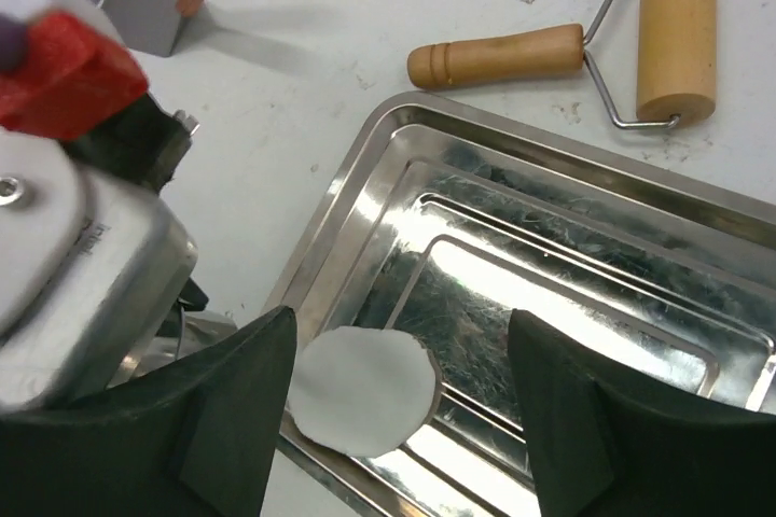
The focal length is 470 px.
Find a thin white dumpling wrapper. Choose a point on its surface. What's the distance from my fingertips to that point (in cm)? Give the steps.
Where the fingertips would meet: at (400, 315), depth: about 14.9 cm
Thin white dumpling wrapper: at (364, 385), depth: about 29.6 cm
Ahead = object depth - fingertip depth = 29.6 - 14.9 = 14.7 cm
Right of the fingertips: about -2.6 cm
Down from the fingertips: about 6.2 cm
Straight-line distance = sqrt(ahead^2 + right^2 + down^2) = sqrt(14.7^2 + (-2.6)^2 + 6.2^2) = 16.2 cm
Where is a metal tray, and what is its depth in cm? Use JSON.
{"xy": [485, 218], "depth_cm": 30.4}
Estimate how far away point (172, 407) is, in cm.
7.0
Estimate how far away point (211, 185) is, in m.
0.388
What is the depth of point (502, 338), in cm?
28.2
